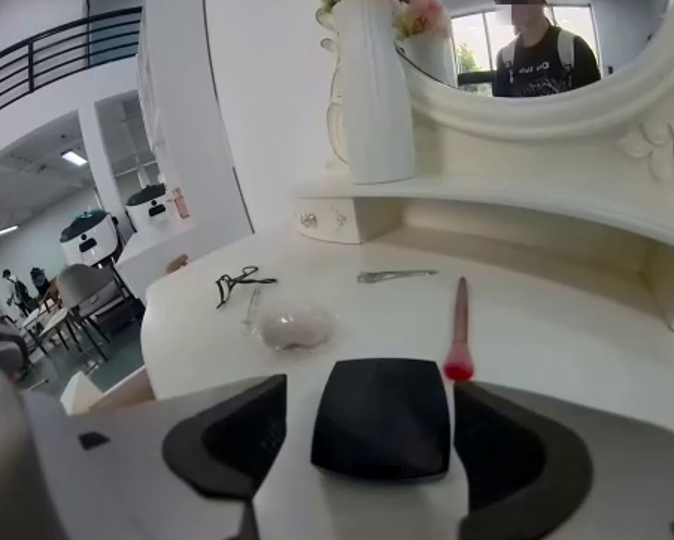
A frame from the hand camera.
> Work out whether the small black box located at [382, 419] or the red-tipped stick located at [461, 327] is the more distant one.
The red-tipped stick is the more distant one.
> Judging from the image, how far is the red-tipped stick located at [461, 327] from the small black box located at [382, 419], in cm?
They're about 9.4 centimeters apart.
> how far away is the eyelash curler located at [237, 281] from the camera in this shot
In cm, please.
I'd estimate 28.9 centimeters.
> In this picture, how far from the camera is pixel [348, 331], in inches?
I'd say 7.3 inches.
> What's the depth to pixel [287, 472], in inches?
Depth: 3.9 inches.
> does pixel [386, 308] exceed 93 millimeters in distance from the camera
Yes
